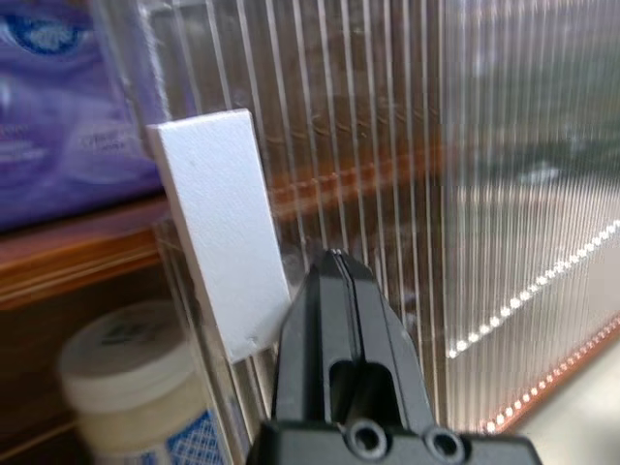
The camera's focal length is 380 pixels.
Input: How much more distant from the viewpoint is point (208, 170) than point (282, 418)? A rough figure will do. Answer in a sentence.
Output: The difference in camera distance, point (208, 170) minus point (282, 418), is 21 mm.
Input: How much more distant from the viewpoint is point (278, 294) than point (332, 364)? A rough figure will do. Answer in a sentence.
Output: The difference in camera distance, point (278, 294) minus point (332, 364), is 24 mm.
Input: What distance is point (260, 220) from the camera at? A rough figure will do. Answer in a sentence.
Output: Measured from the camera, point (260, 220) is 89 mm away.
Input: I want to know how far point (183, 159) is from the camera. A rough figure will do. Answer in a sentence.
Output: The estimated depth of point (183, 159) from the camera is 80 mm.
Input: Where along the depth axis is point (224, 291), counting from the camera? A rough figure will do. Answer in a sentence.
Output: From the look of it, point (224, 291) is 87 mm from the camera.
